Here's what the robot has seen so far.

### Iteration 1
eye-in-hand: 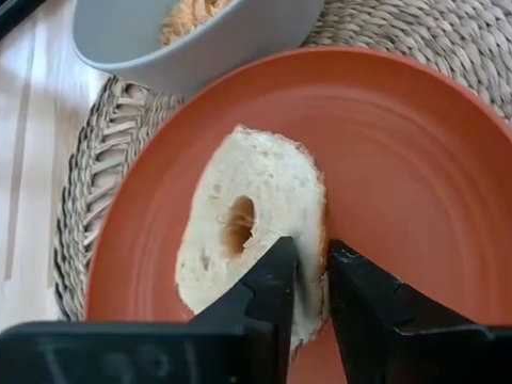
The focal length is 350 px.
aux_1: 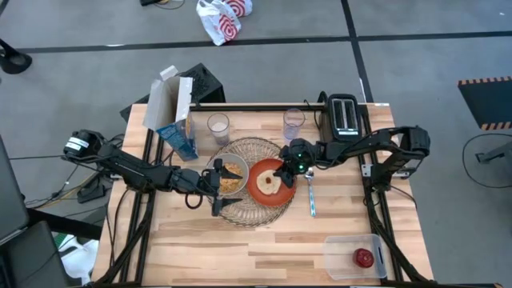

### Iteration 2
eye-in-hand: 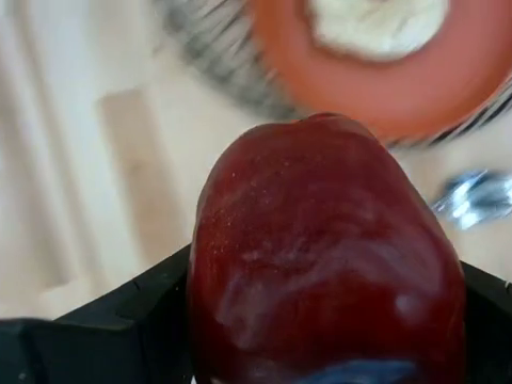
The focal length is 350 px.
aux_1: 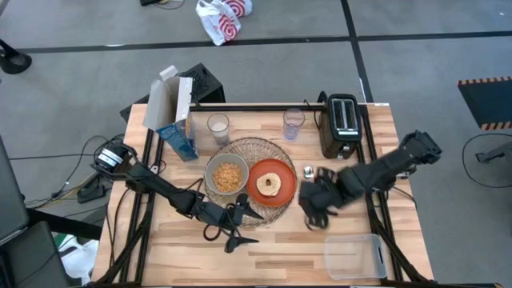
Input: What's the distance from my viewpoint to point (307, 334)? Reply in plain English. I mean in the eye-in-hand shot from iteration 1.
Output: The distance from the camera to point (307, 334) is 4 inches.
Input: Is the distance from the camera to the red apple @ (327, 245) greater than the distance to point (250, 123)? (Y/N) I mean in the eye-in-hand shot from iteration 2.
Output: N
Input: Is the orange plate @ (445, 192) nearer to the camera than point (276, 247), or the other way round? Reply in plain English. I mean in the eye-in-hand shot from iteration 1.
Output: Looking at point (276, 247) and the orange plate @ (445, 192), what sits nearer the lens is point (276, 247).
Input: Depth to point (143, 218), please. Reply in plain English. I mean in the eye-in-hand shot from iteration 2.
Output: The range from the camera to point (143, 218) is 11 inches.
